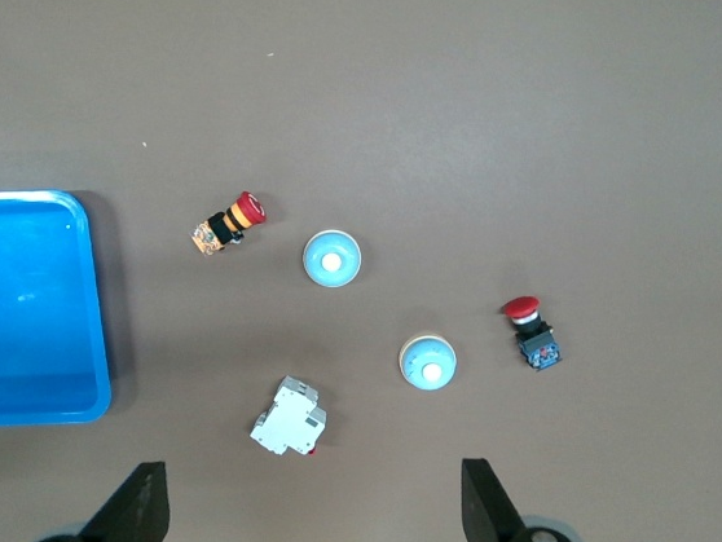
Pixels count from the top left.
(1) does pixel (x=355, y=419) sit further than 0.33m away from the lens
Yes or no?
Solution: Yes
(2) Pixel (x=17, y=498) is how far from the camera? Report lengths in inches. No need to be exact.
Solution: The depth is 24in.
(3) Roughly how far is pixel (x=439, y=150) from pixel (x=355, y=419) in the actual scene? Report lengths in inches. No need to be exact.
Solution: 13in or so.
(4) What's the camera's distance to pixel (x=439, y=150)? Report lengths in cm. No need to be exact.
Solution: It's roughly 55cm from the lens.
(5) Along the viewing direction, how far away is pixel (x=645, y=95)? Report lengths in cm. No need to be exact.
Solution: About 54cm from the camera.
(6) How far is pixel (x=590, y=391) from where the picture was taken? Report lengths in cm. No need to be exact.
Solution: Somewhere near 59cm.
